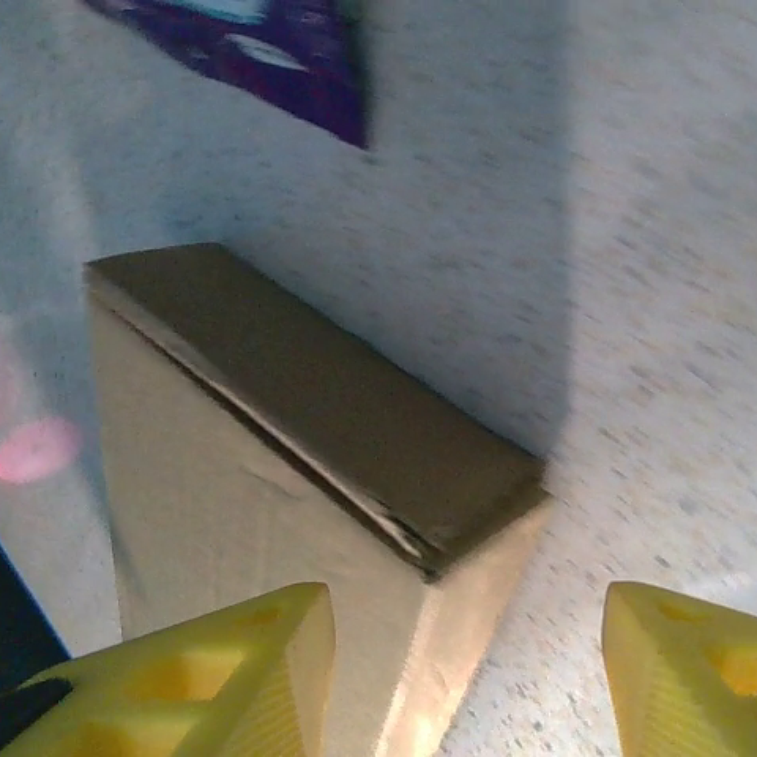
How far from the tips of my gripper is the purple candy packet? In centimetres, please. Roughly is fine.
The purple candy packet sits 15 centimeters from the gripper's fingertips.
